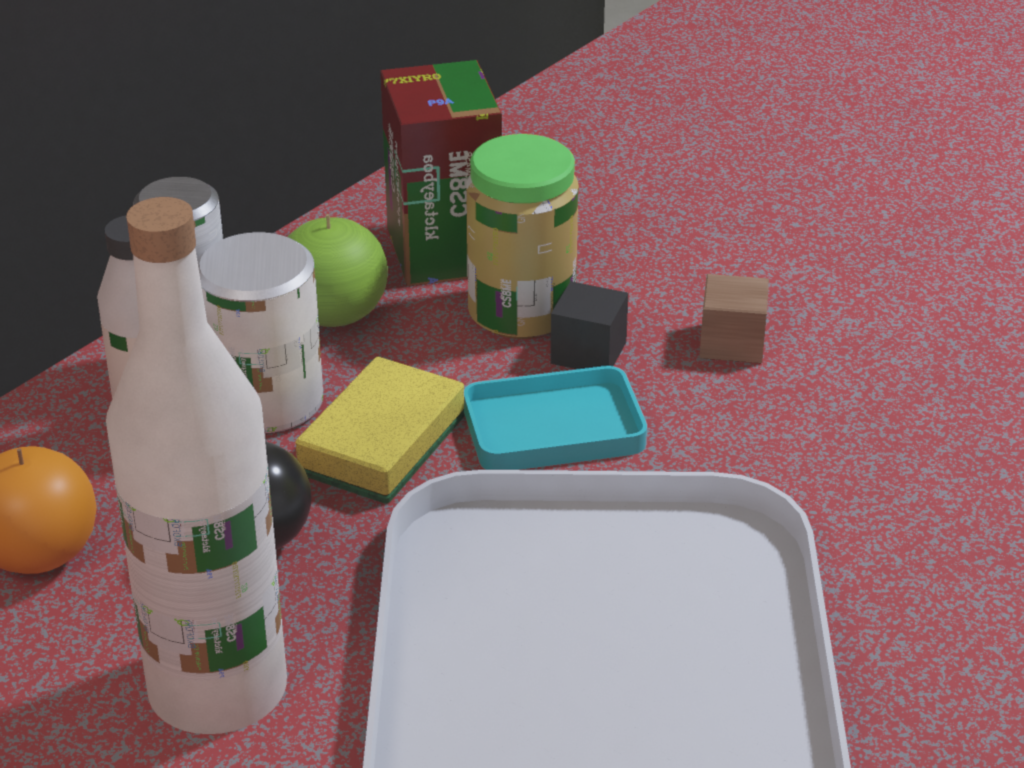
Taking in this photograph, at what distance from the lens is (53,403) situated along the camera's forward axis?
129.7 cm

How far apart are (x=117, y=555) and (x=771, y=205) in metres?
0.581

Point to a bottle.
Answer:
(194,496)

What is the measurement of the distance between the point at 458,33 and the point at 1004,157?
2.140 ft

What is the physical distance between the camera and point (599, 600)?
1.142m

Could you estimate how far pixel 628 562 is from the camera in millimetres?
1168

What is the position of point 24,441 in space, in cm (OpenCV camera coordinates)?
(-30.9, 3.6, 126.5)

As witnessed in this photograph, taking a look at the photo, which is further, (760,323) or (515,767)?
(760,323)

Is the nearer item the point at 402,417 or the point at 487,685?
the point at 487,685

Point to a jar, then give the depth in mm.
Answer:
(520, 233), 1297 mm

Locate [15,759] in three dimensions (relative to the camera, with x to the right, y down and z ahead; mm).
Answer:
(-261, 197, 1048)

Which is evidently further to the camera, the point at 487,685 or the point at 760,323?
the point at 760,323

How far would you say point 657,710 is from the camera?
3.520ft

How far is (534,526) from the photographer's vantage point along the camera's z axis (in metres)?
1.194

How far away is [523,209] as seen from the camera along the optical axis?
4.230ft

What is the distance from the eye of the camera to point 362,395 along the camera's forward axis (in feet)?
4.126

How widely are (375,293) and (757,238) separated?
29.8cm

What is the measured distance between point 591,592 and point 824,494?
17.2 cm

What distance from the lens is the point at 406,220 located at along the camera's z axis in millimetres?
1373
